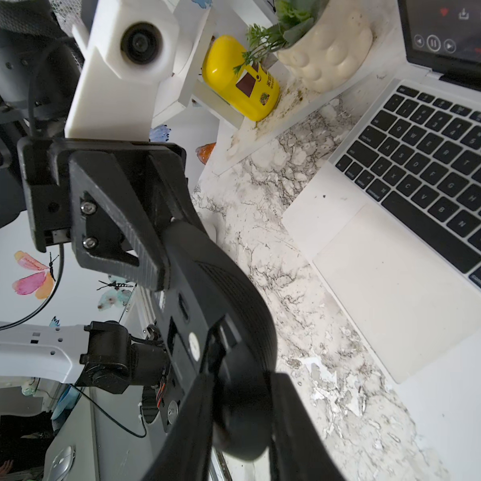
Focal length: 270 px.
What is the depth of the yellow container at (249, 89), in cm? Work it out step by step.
Physical size ≈ 12.7 cm
Edge pixels: (208, 50), (272, 109)
Size in the image = sqrt((272 - 208)^2 + (109 - 50)^2) = 87 px
Distance = focal length * physical size / size in the image = 270 * 12.7 / 87 = 39.4 cm
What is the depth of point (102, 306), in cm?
73.1
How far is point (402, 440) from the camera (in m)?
0.206
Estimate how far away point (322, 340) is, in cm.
28.1
